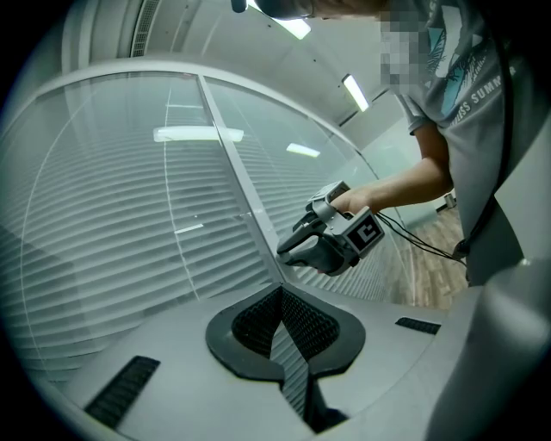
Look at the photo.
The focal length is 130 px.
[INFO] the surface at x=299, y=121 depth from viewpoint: 103.4cm
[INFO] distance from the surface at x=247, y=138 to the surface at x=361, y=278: 76.0cm
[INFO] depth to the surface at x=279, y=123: 74.1cm
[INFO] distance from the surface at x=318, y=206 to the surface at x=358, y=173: 158.0cm
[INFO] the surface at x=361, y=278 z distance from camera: 47.5cm
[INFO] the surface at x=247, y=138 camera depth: 47.7cm
